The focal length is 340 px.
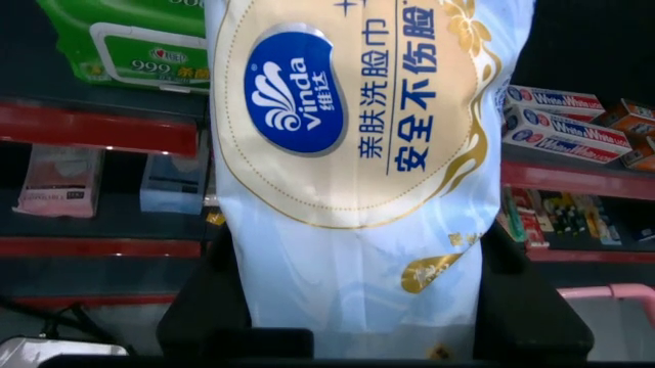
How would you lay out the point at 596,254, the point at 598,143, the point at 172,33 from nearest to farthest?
the point at 172,33 < the point at 598,143 < the point at 596,254

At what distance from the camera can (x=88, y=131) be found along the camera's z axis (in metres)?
0.334

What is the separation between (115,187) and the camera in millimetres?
705

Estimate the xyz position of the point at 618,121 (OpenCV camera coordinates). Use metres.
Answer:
(0.461, -0.102, 0.526)

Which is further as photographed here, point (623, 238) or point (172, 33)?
point (623, 238)

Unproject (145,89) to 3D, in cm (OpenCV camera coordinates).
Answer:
(-19.2, -10.2, 35.2)

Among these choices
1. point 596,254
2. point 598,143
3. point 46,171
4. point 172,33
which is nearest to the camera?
point 172,33

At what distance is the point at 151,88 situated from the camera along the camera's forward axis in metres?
0.348

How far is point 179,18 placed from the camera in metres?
0.282

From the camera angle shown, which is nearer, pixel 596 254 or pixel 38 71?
pixel 38 71

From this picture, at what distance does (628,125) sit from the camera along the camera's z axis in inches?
20.83

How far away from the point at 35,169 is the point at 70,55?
0.470 m

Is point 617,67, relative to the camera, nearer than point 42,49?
No

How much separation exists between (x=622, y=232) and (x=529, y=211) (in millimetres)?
343

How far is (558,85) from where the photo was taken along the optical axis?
0.534 metres

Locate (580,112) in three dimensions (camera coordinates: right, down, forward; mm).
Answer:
(400, -114, 524)

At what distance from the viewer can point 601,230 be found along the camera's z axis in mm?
979

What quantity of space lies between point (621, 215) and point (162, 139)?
4.183ft

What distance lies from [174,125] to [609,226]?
47.43 inches

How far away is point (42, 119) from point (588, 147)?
27.39 inches

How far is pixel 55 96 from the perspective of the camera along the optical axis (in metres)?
0.319

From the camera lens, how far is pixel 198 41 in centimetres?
29.6

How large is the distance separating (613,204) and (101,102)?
1311mm
